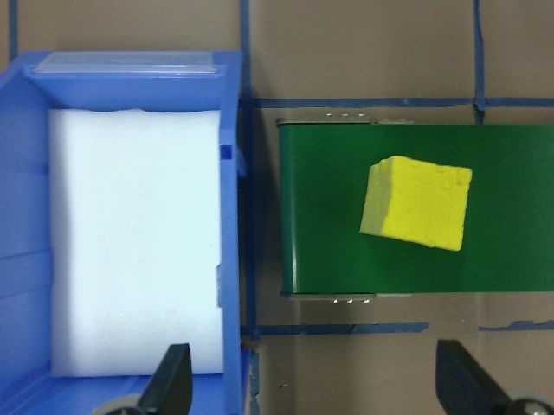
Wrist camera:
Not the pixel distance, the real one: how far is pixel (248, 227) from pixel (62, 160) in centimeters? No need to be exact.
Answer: Approximately 20 cm.
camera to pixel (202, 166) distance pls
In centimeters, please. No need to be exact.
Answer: It's roughly 41 cm from the lens.
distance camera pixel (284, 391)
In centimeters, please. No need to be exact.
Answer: The depth is 45 cm.
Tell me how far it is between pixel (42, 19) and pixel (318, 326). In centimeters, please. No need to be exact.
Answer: roughly 45 cm
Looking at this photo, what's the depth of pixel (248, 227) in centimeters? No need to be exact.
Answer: Pixel (248, 227) sits about 43 cm away.
